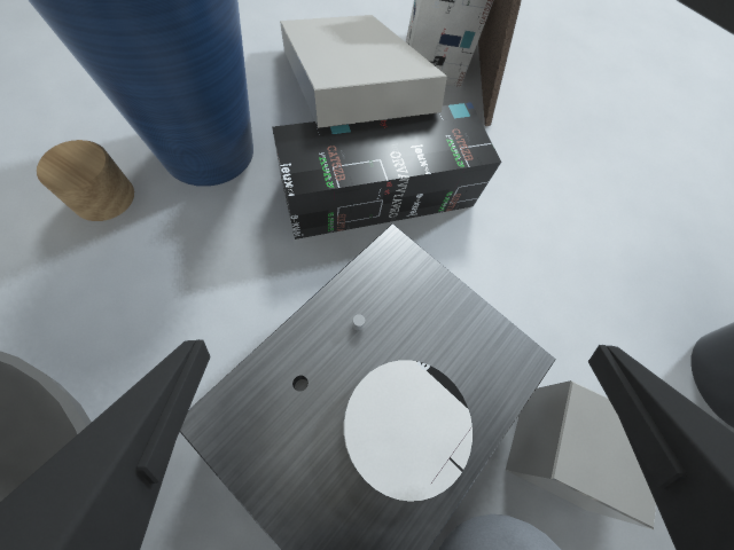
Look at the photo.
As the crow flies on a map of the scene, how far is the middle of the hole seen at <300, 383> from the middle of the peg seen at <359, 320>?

~3.2 cm

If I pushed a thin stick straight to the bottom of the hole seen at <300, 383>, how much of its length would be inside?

~1.0 cm

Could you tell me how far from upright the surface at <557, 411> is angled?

~0 degrees

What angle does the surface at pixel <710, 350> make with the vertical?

~8 degrees

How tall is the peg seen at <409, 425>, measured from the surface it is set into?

~0.9 cm

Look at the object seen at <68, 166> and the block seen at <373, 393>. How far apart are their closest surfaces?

~12.8 cm

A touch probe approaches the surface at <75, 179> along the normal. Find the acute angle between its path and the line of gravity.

~0 degrees

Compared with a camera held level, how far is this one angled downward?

~66 degrees

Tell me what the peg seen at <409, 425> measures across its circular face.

~4.5 cm

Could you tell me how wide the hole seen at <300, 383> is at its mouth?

~0.6 cm

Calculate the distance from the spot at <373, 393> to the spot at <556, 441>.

~8.0 cm

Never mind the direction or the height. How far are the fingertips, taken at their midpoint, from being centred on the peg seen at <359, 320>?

~2.1 cm

